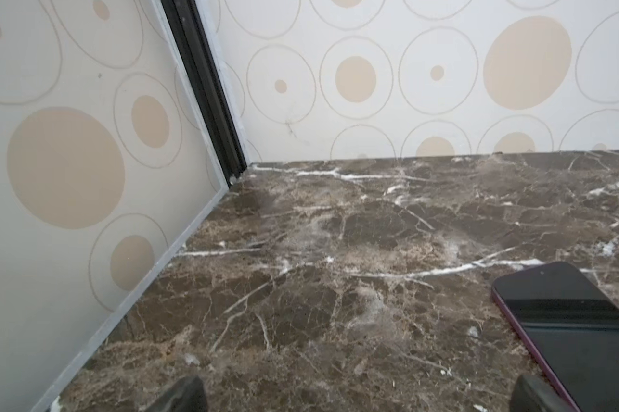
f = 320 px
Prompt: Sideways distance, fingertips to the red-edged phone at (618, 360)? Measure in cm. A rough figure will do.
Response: 16 cm to the right

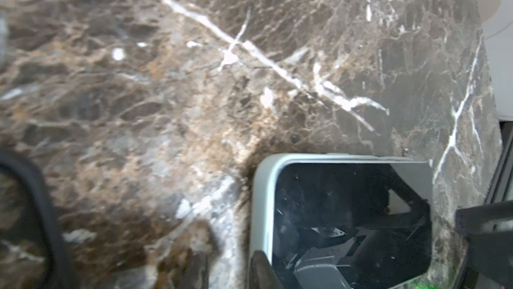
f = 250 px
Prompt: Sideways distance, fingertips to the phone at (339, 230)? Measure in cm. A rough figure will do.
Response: 6 cm to the right

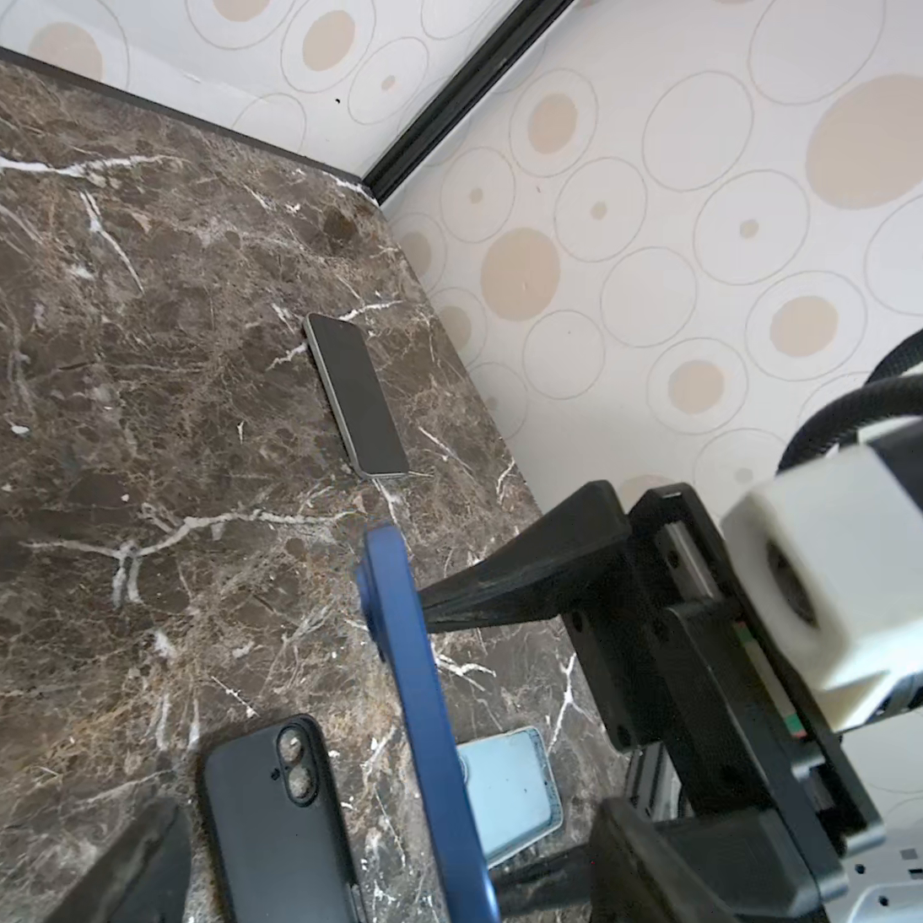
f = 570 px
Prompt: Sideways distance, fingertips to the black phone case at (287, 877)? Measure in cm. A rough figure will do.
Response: 5 cm to the left

